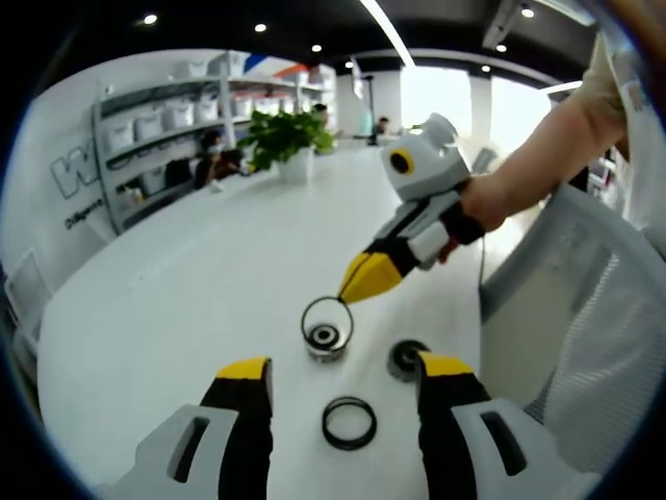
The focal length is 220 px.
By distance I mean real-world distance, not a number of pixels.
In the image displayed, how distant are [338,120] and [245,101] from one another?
120.80 inches

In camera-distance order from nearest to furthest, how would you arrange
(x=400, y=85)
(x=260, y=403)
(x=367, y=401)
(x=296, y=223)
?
(x=260, y=403) → (x=367, y=401) → (x=296, y=223) → (x=400, y=85)

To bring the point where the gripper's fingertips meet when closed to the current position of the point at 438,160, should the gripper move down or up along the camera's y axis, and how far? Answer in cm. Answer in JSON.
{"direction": "up", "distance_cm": 14.1}

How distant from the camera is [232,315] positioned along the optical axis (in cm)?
26.0

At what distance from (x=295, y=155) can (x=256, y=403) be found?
0.811m

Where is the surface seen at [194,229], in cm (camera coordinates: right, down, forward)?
(-40.7, -7.4, 52.2)

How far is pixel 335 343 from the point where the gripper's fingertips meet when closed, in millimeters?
88

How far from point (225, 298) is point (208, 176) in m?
1.684

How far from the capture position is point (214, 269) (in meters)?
0.352

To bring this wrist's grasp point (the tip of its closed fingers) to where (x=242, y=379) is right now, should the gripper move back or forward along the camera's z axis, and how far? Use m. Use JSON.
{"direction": "back", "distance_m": 0.035}

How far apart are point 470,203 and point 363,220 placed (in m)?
0.303

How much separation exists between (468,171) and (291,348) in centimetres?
25.5

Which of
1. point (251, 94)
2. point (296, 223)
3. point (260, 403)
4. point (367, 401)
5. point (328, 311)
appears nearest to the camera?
point (260, 403)

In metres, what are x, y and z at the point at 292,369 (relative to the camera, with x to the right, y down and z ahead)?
(-0.046, 0.112, 0.196)

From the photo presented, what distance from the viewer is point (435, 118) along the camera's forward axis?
0.164 m

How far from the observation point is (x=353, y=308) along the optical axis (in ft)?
0.859

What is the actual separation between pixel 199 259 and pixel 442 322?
43.7 cm

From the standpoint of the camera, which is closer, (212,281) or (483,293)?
(483,293)

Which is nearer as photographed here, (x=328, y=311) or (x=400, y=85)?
(x=328, y=311)

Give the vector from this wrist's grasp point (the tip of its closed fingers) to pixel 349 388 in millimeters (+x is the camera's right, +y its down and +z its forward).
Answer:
(5, 62, 62)

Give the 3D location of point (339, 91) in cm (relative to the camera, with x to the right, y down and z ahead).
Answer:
(0.5, -385.9, 414.8)

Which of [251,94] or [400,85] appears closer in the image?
[251,94]

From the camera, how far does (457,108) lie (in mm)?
3656

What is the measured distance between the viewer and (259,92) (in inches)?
96.75

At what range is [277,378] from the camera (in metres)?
0.187

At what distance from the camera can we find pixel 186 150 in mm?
1885

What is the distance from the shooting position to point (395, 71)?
12.246 ft
